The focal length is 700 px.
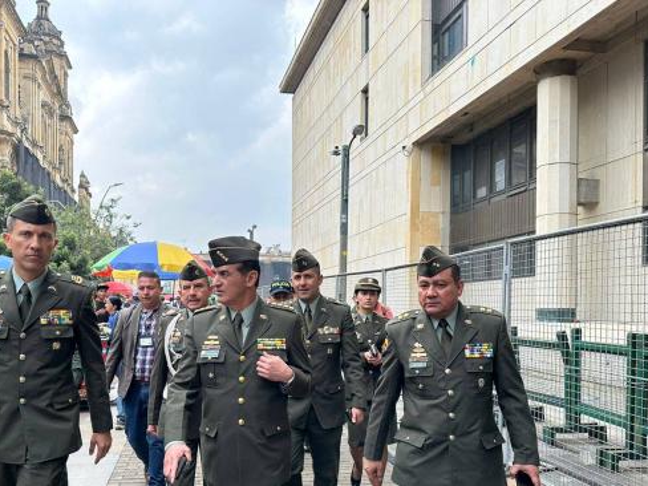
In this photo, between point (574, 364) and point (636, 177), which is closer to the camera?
point (574, 364)

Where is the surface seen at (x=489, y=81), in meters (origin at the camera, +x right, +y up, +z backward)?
(3.76, 3.67, -16.08)

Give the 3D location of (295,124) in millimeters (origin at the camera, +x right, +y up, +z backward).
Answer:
(-1879, 7800, -45963)

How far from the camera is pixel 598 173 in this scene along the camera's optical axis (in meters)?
14.0

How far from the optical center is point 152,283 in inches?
270

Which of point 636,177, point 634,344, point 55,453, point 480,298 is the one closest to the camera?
point 55,453

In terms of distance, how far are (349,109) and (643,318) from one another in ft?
84.5

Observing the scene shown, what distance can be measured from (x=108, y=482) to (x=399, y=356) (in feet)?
14.1

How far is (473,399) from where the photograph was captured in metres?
3.93

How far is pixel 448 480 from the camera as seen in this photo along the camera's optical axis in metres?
3.84

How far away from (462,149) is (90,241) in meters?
29.3

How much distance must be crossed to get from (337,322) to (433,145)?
51.2 feet

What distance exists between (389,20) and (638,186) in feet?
43.6

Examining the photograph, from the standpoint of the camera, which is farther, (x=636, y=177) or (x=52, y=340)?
(x=636, y=177)

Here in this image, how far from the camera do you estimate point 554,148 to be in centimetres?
1414

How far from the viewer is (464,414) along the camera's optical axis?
3900mm

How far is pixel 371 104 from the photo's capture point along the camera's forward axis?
1035 inches

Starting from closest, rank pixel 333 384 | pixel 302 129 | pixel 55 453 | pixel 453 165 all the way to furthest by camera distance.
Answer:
1. pixel 55 453
2. pixel 333 384
3. pixel 453 165
4. pixel 302 129

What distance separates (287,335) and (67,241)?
35.6 meters

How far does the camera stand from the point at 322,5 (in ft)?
109

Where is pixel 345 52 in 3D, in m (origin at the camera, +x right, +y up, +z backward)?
(0.96, 8.37, -30.83)

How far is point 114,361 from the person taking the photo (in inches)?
272
